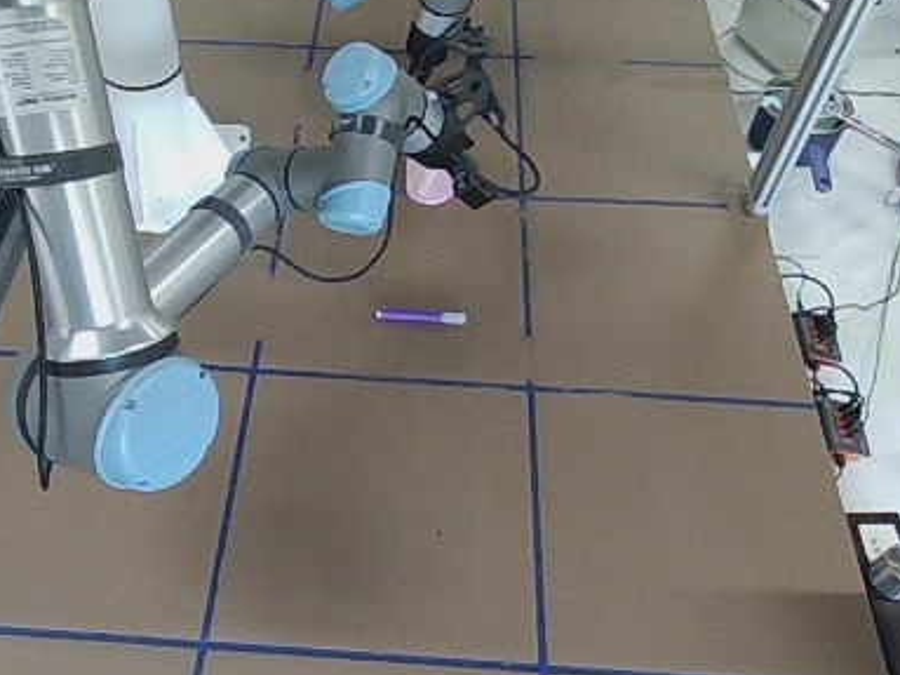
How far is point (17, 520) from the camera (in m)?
1.120
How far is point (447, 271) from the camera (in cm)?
137.0
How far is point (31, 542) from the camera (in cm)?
110.3
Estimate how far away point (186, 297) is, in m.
0.923
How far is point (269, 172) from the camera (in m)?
1.006
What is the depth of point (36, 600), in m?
1.059
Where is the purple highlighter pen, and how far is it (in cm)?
(410, 316), 130.7 cm
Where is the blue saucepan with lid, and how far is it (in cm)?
(823, 132), 164.2 cm
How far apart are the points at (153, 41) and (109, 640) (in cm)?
81.7
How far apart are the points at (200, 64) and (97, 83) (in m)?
1.133
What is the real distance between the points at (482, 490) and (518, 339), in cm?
26.7
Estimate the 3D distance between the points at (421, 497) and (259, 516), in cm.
21.3
